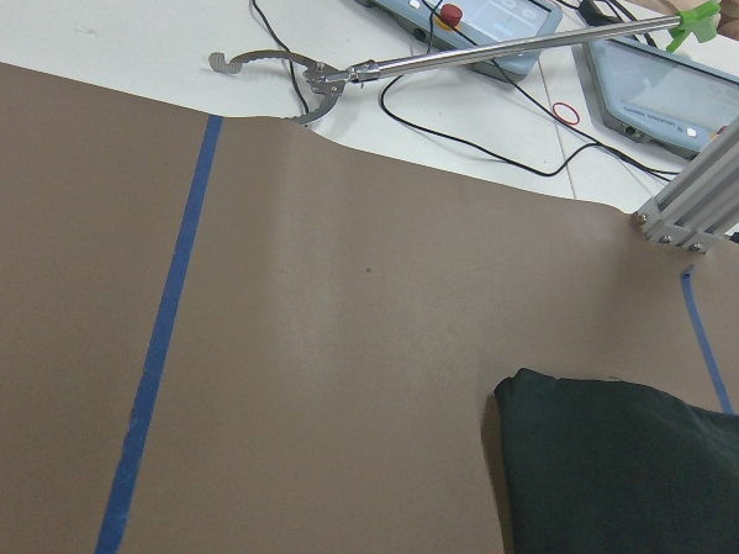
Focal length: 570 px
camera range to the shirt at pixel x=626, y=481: 0.34 meters
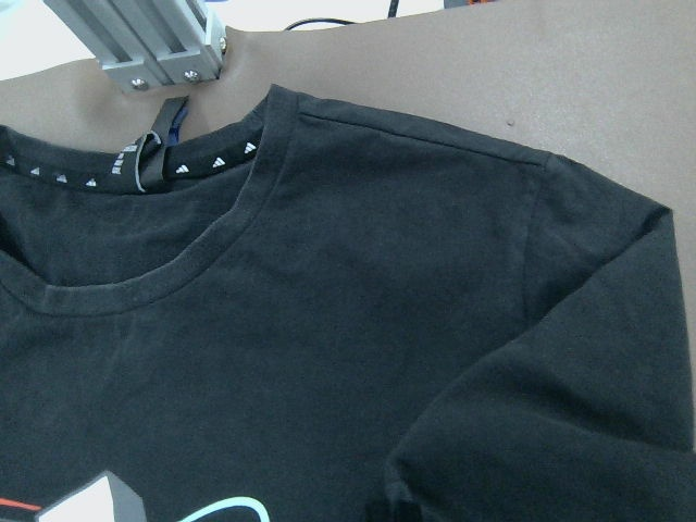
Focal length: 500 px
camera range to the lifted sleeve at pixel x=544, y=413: 0.19 meters
